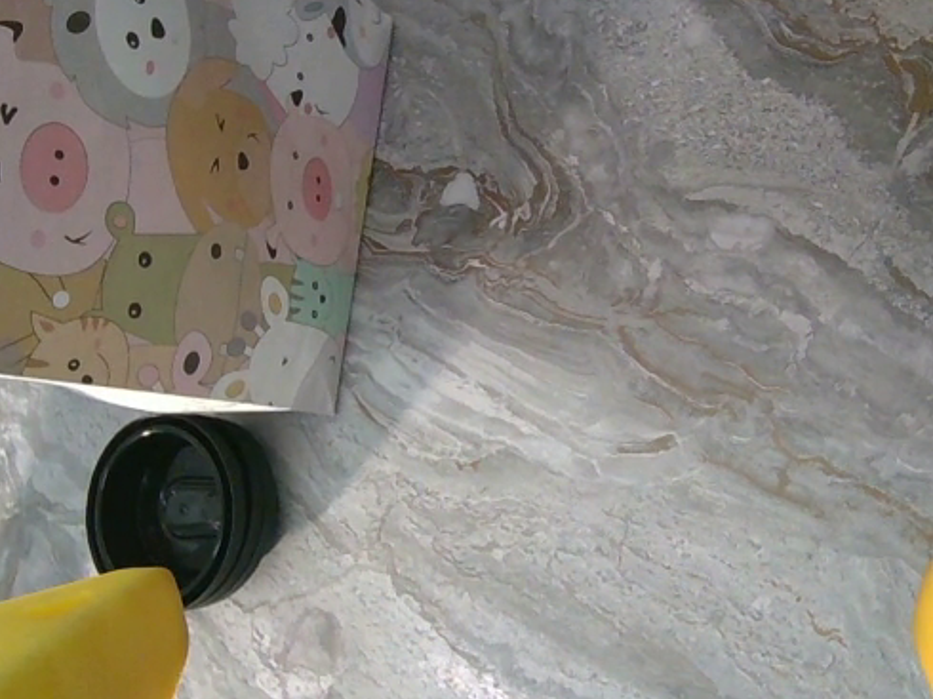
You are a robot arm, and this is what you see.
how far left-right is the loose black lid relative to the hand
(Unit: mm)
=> Left: 176 mm
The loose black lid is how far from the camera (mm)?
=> Approximately 360 mm
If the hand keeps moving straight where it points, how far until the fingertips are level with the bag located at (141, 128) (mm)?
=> Approximately 189 mm
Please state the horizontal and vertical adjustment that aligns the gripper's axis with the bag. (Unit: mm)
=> Left: 139 mm, up: 23 mm
